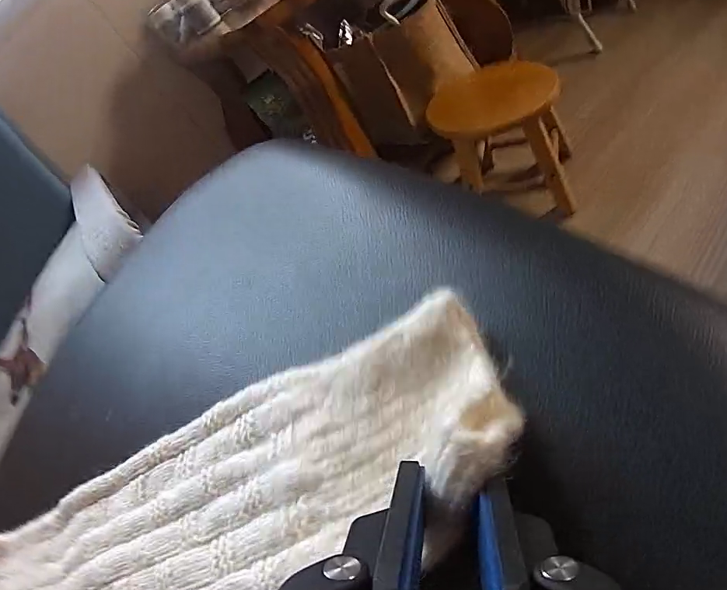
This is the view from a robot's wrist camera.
Q: From where this photo was taken, how far away is the spot at pixel column 644, row 303?
A: 13.0 cm or so.
Q: Depth to the spot at pixel column 570, row 93, please.
A: Around 95.6 cm.
Q: What's the camera depth reading for the spot at pixel column 638, row 178?
A: Approximately 73.3 cm.
Q: Checking: how far is the spot at pixel column 159, row 567 from my camera right now?
A: 15.6 cm, roughly.
Q: Please report the distance between the lens and the spot at pixel column 151, row 71.
A: It's roughly 97.8 cm from the lens.
Q: Say which is more distant from the camera: the spot at pixel column 226, row 520 or the spot at pixel column 246, row 399.
A: The spot at pixel column 246, row 399, by depth.
